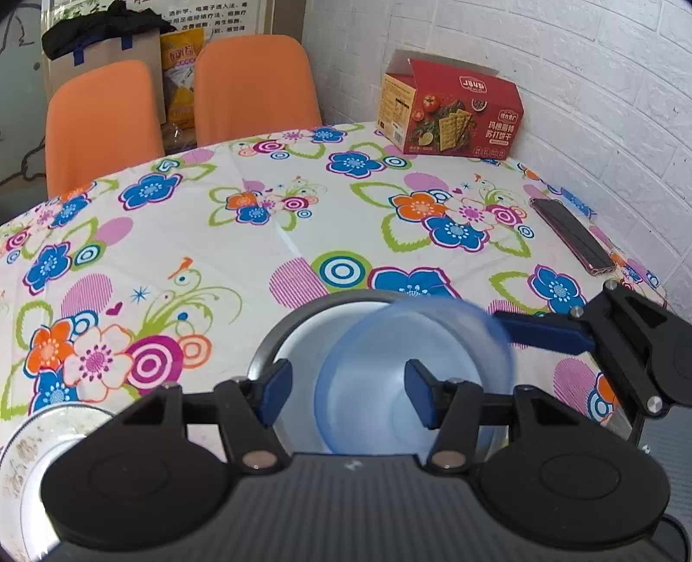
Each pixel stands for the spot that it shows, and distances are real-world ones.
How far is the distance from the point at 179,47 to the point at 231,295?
1.150 m

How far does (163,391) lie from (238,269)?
0.639 ft

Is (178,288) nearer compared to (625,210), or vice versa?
(178,288)

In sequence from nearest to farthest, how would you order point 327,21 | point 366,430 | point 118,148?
point 366,430, point 118,148, point 327,21

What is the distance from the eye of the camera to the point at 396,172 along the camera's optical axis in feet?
1.387

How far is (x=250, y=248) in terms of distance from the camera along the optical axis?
0.285 meters

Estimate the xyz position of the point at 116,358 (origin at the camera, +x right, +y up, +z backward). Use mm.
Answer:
(-182, -54, -189)

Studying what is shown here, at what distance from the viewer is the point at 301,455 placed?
0.060 m

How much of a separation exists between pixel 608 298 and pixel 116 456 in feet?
0.621

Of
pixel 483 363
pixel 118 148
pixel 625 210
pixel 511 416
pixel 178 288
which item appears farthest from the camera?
pixel 118 148

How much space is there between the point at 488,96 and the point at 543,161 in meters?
0.162

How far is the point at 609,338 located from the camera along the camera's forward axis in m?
0.102

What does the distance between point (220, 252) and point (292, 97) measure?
0.750 m

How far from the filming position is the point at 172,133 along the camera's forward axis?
874 mm

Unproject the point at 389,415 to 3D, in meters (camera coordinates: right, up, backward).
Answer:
(0.015, -0.059, -0.142)

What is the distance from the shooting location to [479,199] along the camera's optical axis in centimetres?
40.6

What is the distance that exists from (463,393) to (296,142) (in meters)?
0.464

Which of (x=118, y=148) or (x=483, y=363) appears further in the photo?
(x=118, y=148)

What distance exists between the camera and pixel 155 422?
0.073 metres

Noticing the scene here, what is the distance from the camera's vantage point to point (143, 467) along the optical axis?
47 millimetres

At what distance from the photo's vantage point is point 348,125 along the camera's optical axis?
0.531m

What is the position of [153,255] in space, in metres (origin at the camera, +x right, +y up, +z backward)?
(-0.195, 0.031, -0.263)

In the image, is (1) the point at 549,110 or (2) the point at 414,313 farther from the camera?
(1) the point at 549,110
